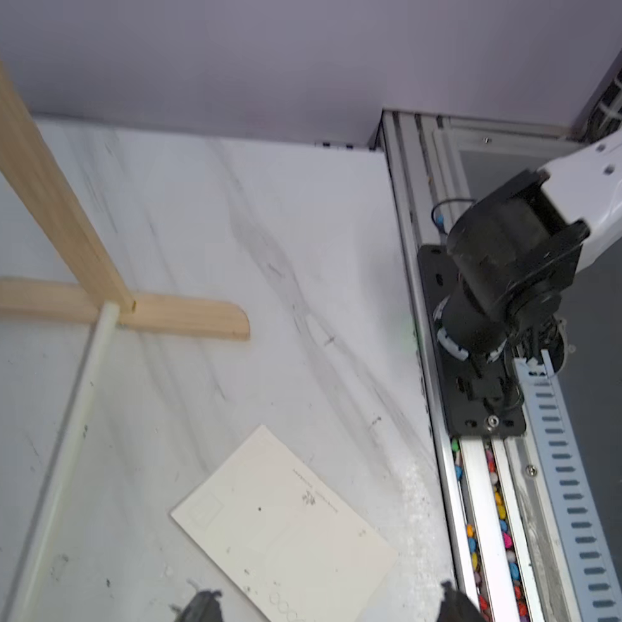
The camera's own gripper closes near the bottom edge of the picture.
how much do we shift the wrist sideways to center the fingers on the thin white rod at (x=19, y=607) 20.5 centimeters left
Please estimate how far the thin white rod at (x=19, y=607) lies ahead of the gripper tips along its pointing axis. 12.0 centimeters
